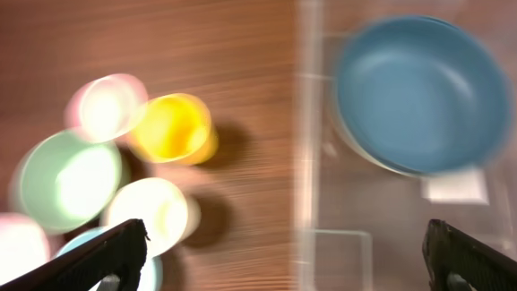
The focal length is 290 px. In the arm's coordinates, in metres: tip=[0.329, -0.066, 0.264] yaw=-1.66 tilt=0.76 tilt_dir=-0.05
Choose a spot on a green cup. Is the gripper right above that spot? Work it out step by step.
Green cup: at (68, 171)
Where the gripper would land: (293, 223)
Gap right in the picture ≈ -0.300 m
Gap up in the picture ≈ 0.063 m
Picture right, in the arm's axes = (cos(yaw), sin(yaw)) = (cos(-1.66), sin(-1.66)) = (-0.089, -0.996)
Picture up, in the arm's axes = (-sin(yaw), cos(yaw)) = (0.996, -0.089)
Move = gap right × picture right + gap up × picture up = -0.300 × (-0.089, -0.996) + 0.063 × (0.996, -0.089) = (0.089, 0.293) m
New position = tip + move = (0.329, -0.066) + (0.089, 0.293) = (0.418, 0.227) m
Length of the move = √(0.089² + 0.293²) = 0.306 m
Lined up (within 0.02 m)? 0.306 ≥ 0.02, so no
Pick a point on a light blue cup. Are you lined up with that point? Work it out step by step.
Light blue cup: at (152, 269)
Where the gripper would land: (293, 223)
Gap right in the picture ≈ -0.164 m
Gap up in the picture ≈ -0.054 m
Picture right, in the arm's axes = (cos(yaw), sin(yaw)) = (cos(-1.66), sin(-1.66)) = (-0.089, -0.996)
Picture up, in the arm's axes = (-sin(yaw), cos(yaw)) = (0.996, -0.089)
Move = gap right × picture right + gap up × picture up = -0.164 × (-0.089, -0.996) + (-0.054) × (0.996, -0.089) = (-0.039, 0.168) m
New position = tip + move = (0.329, -0.066) + (-0.039, 0.168) = (0.290, 0.102) m
Length of the move = √((-0.039)² + 0.168²) = 0.172 m
Lined up (within 0.02 m)? 0.172 ≥ 0.02, so no
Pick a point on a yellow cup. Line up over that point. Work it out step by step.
Yellow cup: at (172, 137)
Where the gripper would land: (293, 223)
Gap right in the picture ≈ -0.153 m
Gap up in the picture ≈ 0.103 m
Picture right, in the arm's axes = (cos(yaw), sin(yaw)) = (cos(-1.66), sin(-1.66)) = (-0.089, -0.996)
Picture up, in the arm's axes = (-sin(yaw), cos(yaw)) = (0.996, -0.089)
Move = gap right × picture right + gap up × picture up = -0.153 × (-0.089, -0.996) + 0.103 × (0.996, -0.089) = (0.116, 0.143) m
New position = tip + move = (0.329, -0.066) + (0.116, 0.143) = (0.445, 0.077) m
Length of the move = √(0.116² + 0.143²) = 0.184 m
Lined up already (within 0.02 m)? 0.184 ≥ 0.02, so no
